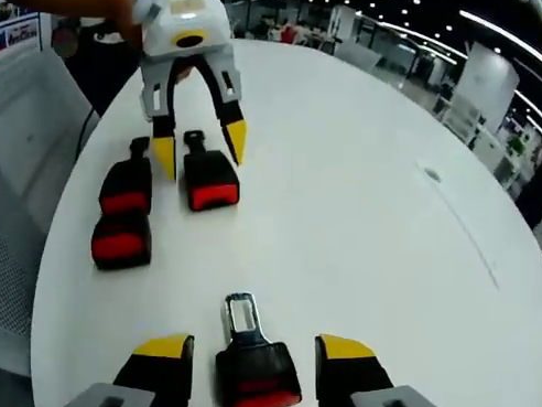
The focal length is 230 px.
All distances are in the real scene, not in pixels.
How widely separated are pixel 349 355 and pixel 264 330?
9.7cm

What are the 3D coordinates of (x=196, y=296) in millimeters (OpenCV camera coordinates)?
(-58, 74, 169)

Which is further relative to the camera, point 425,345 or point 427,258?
point 427,258

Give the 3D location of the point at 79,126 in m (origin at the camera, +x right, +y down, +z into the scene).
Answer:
(-0.331, -0.148, 0.296)

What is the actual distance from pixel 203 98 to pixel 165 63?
0.843 ft

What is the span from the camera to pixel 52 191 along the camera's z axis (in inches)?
8.52

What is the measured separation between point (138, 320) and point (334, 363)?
0.486 ft

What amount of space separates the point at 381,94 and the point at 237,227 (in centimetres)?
89.7

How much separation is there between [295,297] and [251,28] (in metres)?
5.661

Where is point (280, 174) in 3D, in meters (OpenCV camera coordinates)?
(0.012, -0.036, 0.292)

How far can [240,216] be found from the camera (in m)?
0.234

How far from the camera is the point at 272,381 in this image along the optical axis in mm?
108

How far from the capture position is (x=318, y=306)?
7.19 inches

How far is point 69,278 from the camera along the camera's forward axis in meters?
0.146

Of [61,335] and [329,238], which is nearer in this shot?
[61,335]

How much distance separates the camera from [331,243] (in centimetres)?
23.2

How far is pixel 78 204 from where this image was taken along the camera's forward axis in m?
0.203

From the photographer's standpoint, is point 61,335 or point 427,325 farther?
point 427,325

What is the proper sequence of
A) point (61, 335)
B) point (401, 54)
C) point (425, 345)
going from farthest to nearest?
point (401, 54) → point (425, 345) → point (61, 335)

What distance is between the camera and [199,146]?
11.59 inches

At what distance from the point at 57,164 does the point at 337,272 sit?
39.8cm

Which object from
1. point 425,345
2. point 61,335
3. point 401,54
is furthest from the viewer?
point 401,54

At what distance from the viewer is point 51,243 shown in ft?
0.531
